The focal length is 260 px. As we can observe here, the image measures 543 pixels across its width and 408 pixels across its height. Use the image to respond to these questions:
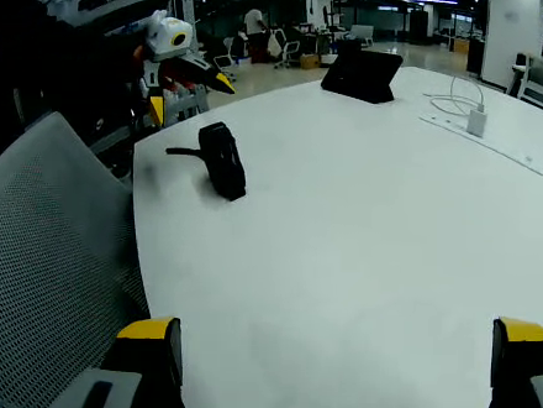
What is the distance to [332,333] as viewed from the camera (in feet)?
0.622

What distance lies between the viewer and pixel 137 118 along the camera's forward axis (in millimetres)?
991

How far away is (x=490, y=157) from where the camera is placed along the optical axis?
338 millimetres

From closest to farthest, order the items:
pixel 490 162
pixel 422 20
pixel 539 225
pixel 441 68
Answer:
pixel 539 225 < pixel 490 162 < pixel 441 68 < pixel 422 20

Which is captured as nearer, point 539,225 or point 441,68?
point 539,225

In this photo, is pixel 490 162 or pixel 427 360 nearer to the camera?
pixel 427 360

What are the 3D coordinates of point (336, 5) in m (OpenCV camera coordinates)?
(1.248, -4.683, 4.754)

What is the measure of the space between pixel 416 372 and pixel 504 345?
0.112 m

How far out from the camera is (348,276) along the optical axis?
0.753 ft

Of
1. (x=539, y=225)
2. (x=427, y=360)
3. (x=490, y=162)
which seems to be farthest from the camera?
(x=490, y=162)

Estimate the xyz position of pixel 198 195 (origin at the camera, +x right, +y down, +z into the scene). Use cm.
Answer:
(-10.9, -1.1, 37.6)

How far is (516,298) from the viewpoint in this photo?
155 mm

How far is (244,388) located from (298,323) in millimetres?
73

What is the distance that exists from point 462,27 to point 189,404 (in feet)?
22.822

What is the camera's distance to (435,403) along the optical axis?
0.395 feet

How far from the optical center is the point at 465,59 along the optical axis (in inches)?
154.64

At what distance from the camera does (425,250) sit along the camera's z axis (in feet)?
0.759

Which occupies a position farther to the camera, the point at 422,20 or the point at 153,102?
the point at 422,20

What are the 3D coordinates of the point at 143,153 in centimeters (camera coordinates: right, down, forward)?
(-30.3, -11.2, 55.4)

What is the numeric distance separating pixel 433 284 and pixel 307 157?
0.898 feet

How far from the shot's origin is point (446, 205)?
27.3cm

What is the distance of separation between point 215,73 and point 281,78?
3.991m

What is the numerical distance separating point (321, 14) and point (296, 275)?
263.58 inches
